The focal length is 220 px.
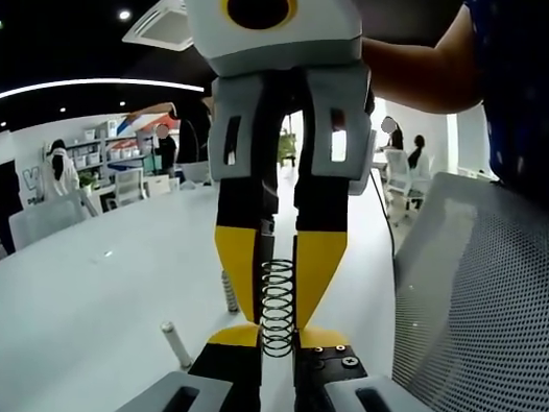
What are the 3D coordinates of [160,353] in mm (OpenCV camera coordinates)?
(-124, 153, 172)

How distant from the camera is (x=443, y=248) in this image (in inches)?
8.77

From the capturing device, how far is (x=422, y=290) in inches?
8.49

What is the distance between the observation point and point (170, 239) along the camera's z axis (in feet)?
1.642

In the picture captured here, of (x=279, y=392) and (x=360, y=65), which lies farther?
(x=279, y=392)

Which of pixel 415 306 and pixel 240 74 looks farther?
pixel 415 306

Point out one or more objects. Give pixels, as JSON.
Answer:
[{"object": "spring", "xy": [279, 308]}]

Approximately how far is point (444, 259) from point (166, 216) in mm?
787

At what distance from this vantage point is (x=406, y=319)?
0.639ft

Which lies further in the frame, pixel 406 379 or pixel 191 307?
pixel 191 307

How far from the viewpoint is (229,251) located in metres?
0.097

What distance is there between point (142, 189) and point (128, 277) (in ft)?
9.697

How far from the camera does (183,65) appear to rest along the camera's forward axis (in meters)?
3.493

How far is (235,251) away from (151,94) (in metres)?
6.017

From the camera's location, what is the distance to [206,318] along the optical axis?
233mm

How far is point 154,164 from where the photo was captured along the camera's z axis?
3583 mm

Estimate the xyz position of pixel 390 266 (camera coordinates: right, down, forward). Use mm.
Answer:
(188, 96, 311)

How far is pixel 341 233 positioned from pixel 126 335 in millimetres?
274
